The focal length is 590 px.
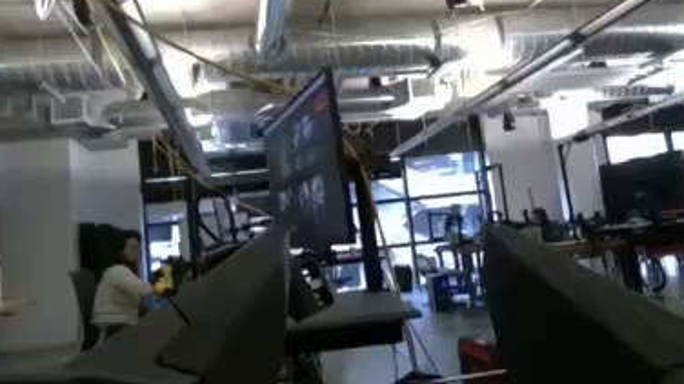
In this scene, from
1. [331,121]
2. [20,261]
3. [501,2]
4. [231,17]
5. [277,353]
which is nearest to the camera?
[277,353]

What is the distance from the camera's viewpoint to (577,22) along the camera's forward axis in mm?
4513

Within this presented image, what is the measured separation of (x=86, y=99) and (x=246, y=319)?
17.095 feet

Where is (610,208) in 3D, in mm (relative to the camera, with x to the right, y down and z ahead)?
(2085, 122, 4649)

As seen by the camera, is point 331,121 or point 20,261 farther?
point 20,261

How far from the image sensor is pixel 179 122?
175.15 inches

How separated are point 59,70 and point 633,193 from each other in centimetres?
431.7

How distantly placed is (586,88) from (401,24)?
2002 mm

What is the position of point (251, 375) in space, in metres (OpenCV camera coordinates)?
(-0.012, 0.024, 0.080)

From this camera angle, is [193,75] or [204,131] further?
[204,131]

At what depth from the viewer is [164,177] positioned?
5.186m

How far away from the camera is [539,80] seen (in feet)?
17.590

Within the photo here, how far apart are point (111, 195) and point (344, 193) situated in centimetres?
439.5

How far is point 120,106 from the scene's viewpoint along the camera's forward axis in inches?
193.18

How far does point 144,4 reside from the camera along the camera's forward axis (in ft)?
12.211

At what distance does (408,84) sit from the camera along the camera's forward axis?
5.233 m

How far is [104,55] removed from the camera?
4.206 meters

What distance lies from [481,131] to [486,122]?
0.101 m

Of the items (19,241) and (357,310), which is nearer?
(357,310)

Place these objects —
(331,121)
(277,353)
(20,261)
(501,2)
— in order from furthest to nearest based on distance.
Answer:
(20,261)
(501,2)
(331,121)
(277,353)

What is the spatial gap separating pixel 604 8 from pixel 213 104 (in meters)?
3.204

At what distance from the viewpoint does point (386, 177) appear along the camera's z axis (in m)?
5.368

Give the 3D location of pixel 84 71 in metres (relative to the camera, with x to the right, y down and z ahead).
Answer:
(-1.845, -0.861, 4.175)
